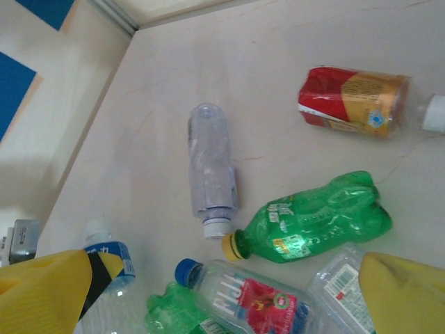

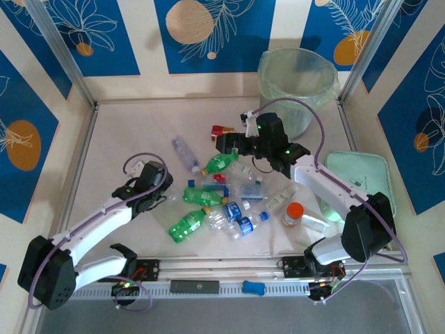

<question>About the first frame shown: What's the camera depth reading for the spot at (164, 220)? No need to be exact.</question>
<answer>410 mm</answer>
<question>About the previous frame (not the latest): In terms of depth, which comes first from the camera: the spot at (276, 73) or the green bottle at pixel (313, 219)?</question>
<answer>The green bottle at pixel (313, 219)</answer>
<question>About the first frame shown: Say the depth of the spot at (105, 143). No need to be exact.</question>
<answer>577 mm</answer>
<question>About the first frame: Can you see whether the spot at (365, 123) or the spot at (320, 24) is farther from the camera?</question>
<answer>The spot at (320, 24)</answer>
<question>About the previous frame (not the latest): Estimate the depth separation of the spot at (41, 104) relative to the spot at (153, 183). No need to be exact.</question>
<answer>159 mm</answer>
